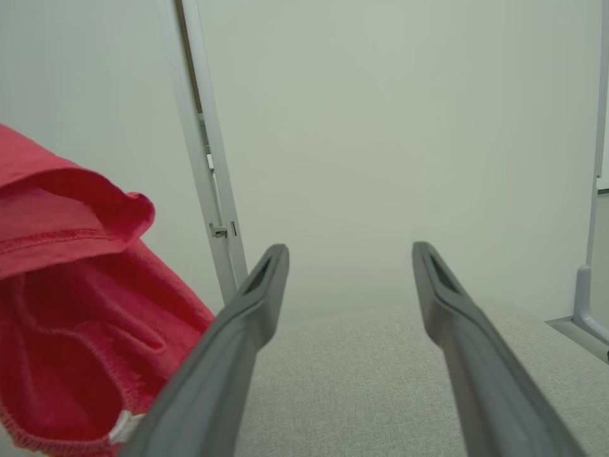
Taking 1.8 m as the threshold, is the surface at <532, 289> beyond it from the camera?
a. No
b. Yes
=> a
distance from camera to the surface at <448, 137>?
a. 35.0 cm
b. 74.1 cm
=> b
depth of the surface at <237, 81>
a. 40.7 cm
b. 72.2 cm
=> b
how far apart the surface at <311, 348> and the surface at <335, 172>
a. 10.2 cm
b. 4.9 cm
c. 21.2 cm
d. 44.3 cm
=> d
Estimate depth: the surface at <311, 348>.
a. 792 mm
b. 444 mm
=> b
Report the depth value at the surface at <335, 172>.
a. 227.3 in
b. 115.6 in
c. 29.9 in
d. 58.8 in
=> c
